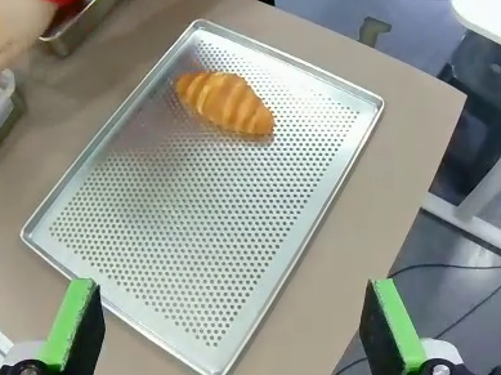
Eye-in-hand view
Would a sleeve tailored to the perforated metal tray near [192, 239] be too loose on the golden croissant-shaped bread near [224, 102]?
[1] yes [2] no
1
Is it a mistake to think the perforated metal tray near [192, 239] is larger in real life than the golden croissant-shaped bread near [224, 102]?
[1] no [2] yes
1
